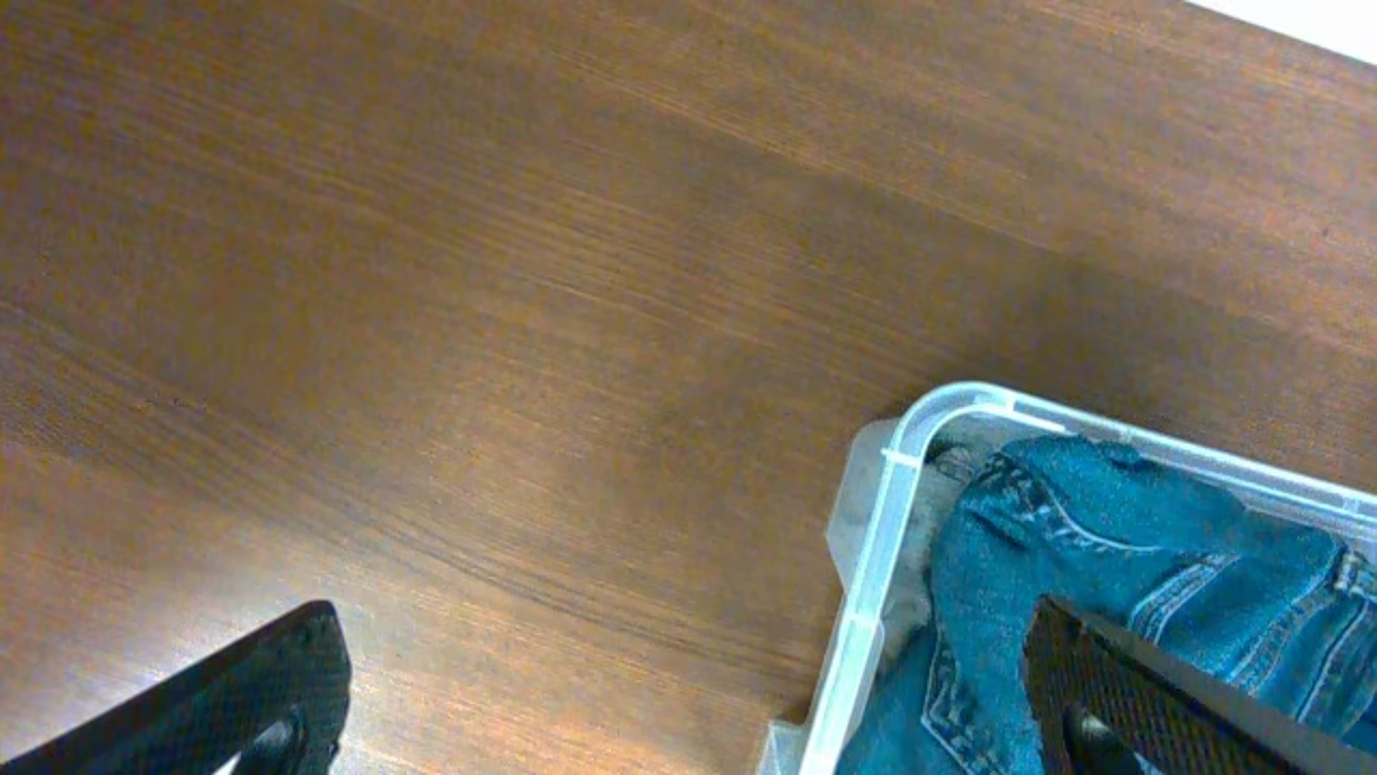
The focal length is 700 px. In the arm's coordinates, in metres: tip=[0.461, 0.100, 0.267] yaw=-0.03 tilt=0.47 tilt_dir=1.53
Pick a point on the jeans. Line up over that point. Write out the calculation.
Jeans: at (1083, 524)
Going straight down, the gripper lands at: (686, 457)
Gap right in the image: about 0.138 m
Gap up in the image: about -0.011 m
Image right, in the arm's axes = (cos(yaw), sin(yaw)) = (cos(-0.03), sin(-0.03)) = (1.000, -0.030)
Image up, in the arm's axes = (-sin(yaw), cos(yaw)) = (0.030, 1.000)
Move = gap right * image right + gap up * image up = 0.138 * (1.000, -0.030) + (-0.011) * (0.030, 1.000) = (0.138, -0.015) m
Goal = tip + move = (0.461, 0.100) + (0.138, -0.015) = (0.599, 0.085) m
Length of the move = sqrt(0.138^2 + (-0.015)^2) = 0.139 m
Lined up before moving (within 0.02 m)? 0.139 >= 0.02, so no
